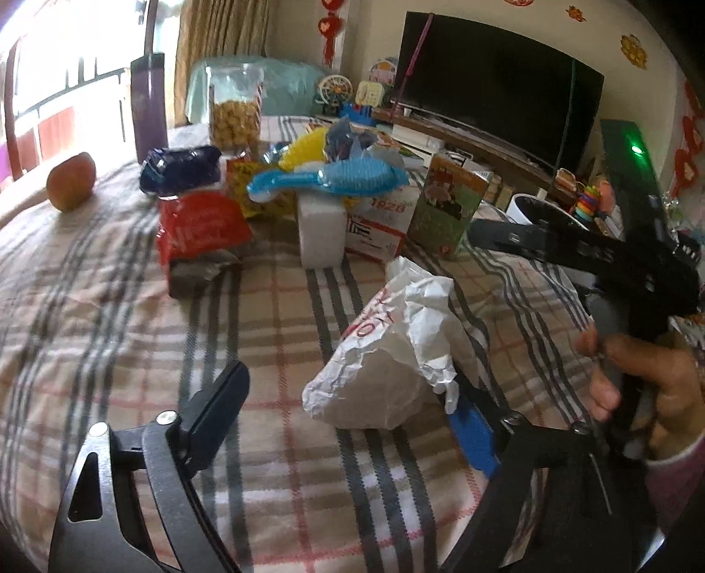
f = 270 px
- Give the 3D distance separating the surface at (291, 330) and the dark television seen at (493, 88). Report lengths in mm.
- ~1662 mm
